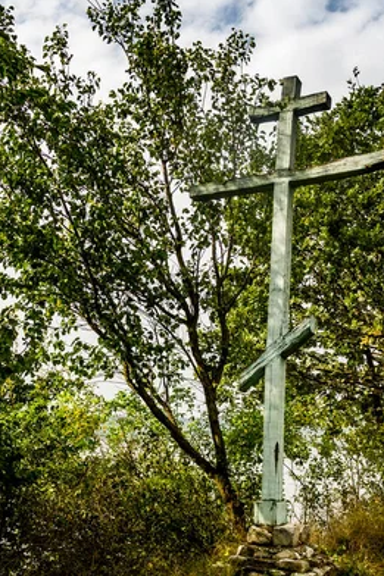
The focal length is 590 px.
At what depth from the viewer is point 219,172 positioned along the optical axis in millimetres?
9008

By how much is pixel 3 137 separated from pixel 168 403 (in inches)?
176

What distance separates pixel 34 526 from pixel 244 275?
5.04 metres

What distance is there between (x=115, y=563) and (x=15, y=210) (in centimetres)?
473

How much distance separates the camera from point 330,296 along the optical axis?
43.1 ft

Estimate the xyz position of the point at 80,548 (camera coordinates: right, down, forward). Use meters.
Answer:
(-1.17, 2.72, 5.91)

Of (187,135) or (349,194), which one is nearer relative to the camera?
(187,135)

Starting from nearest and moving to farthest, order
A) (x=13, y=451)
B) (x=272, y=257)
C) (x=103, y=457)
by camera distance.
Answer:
(x=13, y=451), (x=272, y=257), (x=103, y=457)

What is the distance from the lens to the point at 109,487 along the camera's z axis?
7.19 meters

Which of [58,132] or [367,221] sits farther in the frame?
[367,221]

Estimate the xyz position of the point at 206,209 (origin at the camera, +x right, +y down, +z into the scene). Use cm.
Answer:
(22, -116, 890)

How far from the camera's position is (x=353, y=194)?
13.2 meters

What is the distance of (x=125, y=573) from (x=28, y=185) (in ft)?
16.9

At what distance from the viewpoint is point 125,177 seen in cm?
858

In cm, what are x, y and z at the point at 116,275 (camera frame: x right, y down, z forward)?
(-105, -17, 832)

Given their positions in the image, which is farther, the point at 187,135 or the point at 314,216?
the point at 314,216

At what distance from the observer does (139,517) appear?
7.17 meters

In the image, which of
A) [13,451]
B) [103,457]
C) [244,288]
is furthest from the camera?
[244,288]

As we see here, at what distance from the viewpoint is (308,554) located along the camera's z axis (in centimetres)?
526

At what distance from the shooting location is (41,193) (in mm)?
8147

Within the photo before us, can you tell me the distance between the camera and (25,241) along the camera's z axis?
25.9 ft

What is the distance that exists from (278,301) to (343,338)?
7.44m

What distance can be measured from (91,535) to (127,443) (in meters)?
2.63
